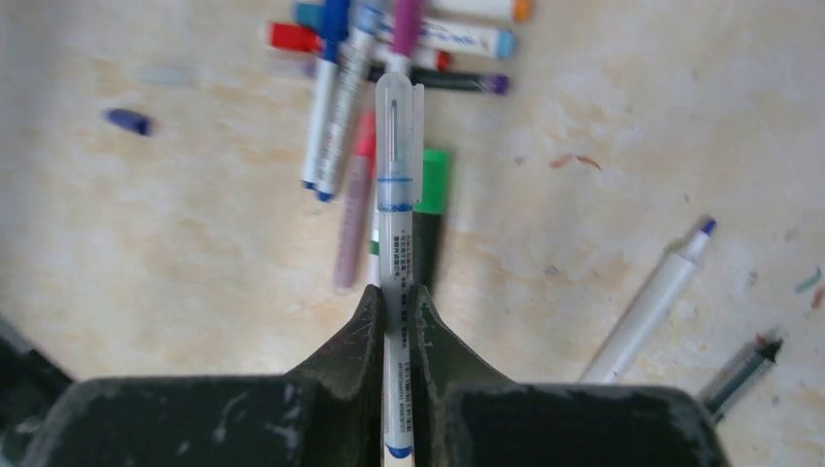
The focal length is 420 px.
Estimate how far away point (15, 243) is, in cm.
35.3
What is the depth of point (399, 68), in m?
0.204
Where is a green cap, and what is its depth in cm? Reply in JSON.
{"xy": [437, 158], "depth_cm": 21.2}
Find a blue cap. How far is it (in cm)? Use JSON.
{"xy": [505, 49], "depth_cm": 19.8}
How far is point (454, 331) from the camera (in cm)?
23.2
